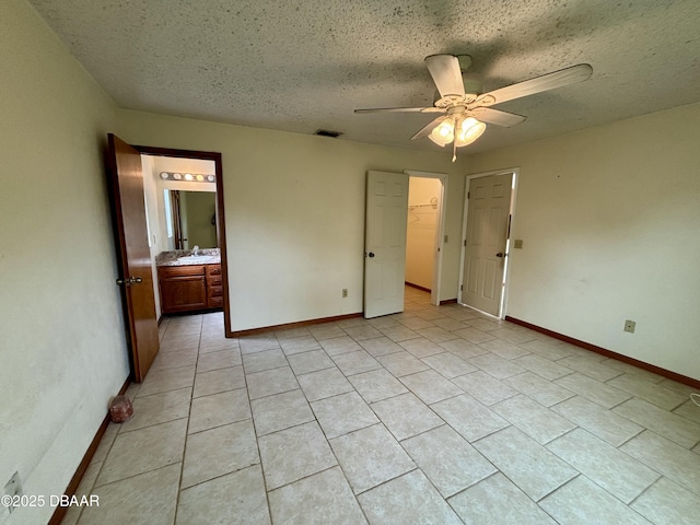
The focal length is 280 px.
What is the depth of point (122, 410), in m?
1.86
